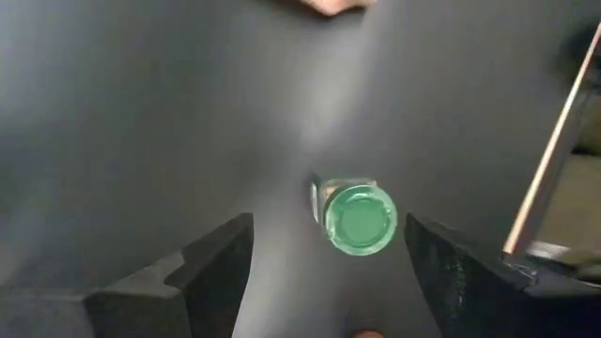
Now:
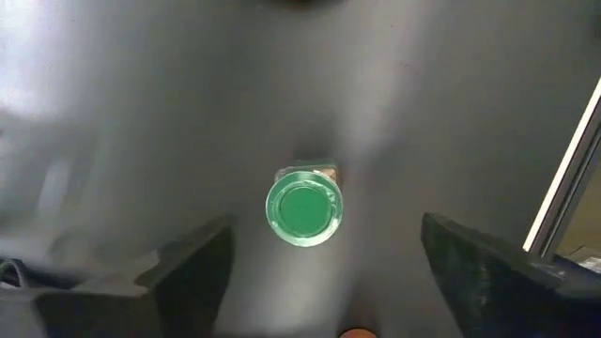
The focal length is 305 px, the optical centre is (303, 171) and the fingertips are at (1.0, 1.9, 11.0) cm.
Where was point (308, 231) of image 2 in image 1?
[363, 242]
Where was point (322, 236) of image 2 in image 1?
[374, 246]
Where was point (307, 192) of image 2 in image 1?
[367, 206]
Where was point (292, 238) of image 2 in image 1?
[347, 247]
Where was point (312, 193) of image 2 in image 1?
[370, 206]
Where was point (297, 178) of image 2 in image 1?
[357, 192]
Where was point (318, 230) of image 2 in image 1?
[373, 241]
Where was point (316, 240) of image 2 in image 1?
[369, 250]
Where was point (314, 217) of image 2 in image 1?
[370, 228]
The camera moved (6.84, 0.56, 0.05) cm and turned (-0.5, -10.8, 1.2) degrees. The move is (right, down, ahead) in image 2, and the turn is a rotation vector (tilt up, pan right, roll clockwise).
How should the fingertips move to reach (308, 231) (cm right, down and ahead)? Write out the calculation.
In image 1: (363, 242)
Lens distortion: small
With the camera's turn undone = (363, 242) rotated by (0.5, 10.8, -1.2) degrees = (427, 241)
Parallax in x = 427 - 308 = 119 px
Pixels from centre = 427 - 303 = 124 px
Depth = (focal length · move right - pixels from centre · move ahead) / parallax = (305 · 6.84 - 124 · 0.05) / 119 = (2086.2 - 6.2) / 119 = 2080 / 119 = 17.5 cm
Right of the camera = (x - centre x) · depth / focal length = (308 - 303) · 17.5 / 305 = 0.3 cm
Down from the camera = (y - centre y) · depth / focal length = (231 - 171) · 17.5 / 305 = 3.4 cm
From the fingertips = (right, down, depth) - fingertips = (0.3, 3.4, 17.5) - (1.0, 1.9, 11.0) = (-0.7, 1.5, 6.5) cm
Between the fingers? no
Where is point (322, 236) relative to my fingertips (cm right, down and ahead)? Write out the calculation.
In image 1: (374, 246)
Lens distortion: small
With the camera's turn undone = (374, 246) rotated by (0.5, 10.8, -1.2) degrees = (440, 246)
Parallax in x = 440 - 322 = 118 px
Pixels from centre = 440 - 303 = 137 px
Depth = (focal length · move right - pixels from centre · move ahead) / parallax = (305 · 6.84 - 137 · 0.05) / 118 = (2086.2 - 6.85) / 118 = 2079.35 / 118 = 17.6 cm
Right of the camera = (x - centre x) · depth / focal length = (322 - 303) · 17.6 / 305 = 1.1 cm
Down from the camera = (y - centre y) · depth / focal length = (236 - 171) · 17.6 / 305 = 3.8 cm
From the fingertips = (right, down, depth) - fingertips = (1.1, 3.8, 17.6) - (1.0, 1.9, 11.0) = (0.1, 1.9, 6.6) cm
Between the fingers? no
